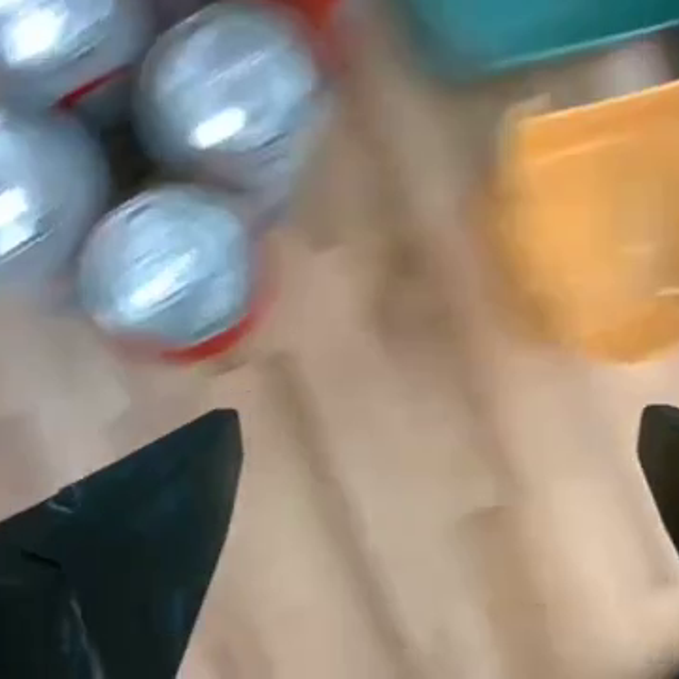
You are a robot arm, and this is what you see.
width of the can tops located at column 166, row 274?
5.7 centimeters
What depth would a depth sensor at the camera report for the can tops located at column 166, row 274?
20.4 centimeters
